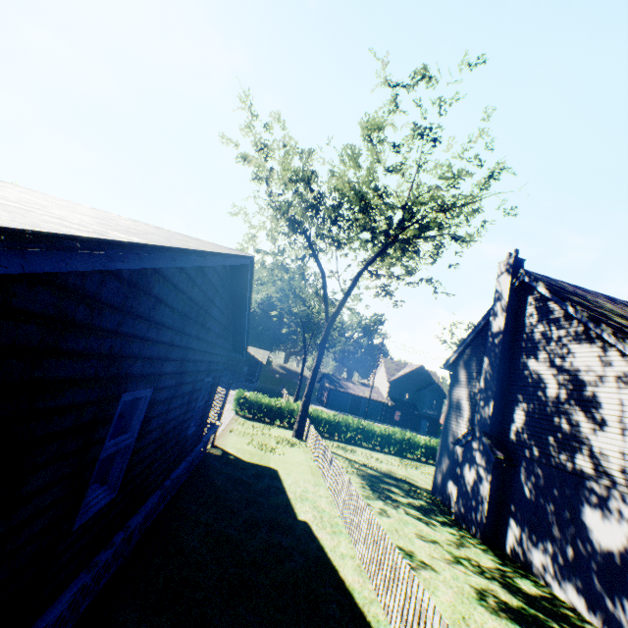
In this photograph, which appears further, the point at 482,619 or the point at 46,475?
the point at 482,619

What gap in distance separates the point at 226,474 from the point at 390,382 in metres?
45.2

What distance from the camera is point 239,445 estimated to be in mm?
16375

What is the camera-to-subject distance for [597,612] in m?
8.38

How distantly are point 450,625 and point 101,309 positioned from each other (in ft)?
30.5

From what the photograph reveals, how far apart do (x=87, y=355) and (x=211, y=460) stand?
11799 mm

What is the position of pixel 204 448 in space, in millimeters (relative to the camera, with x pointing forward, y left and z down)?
(13312, 4639, 5720)

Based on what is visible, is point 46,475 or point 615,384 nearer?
point 46,475

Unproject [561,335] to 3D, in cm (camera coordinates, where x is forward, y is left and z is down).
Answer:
(1179, -930, 79)

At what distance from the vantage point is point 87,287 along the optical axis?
2.70m

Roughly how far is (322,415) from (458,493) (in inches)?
538

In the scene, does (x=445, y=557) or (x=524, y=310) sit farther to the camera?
(x=524, y=310)

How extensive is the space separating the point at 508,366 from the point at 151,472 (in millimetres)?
14121

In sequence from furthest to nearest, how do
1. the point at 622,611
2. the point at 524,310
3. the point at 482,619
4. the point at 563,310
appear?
the point at 524,310
the point at 563,310
the point at 622,611
the point at 482,619

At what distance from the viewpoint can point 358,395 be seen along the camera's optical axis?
53125 mm

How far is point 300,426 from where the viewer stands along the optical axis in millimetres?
22094

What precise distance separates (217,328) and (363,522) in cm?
678

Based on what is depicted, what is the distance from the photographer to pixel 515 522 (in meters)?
11.5

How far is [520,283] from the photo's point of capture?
46.8ft

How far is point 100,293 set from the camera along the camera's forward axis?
2902 mm

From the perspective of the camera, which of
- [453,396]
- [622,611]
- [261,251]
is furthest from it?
[261,251]

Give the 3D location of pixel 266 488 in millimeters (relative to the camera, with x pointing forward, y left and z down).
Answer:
(11711, 1775, 6496)

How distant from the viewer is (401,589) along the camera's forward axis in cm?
625
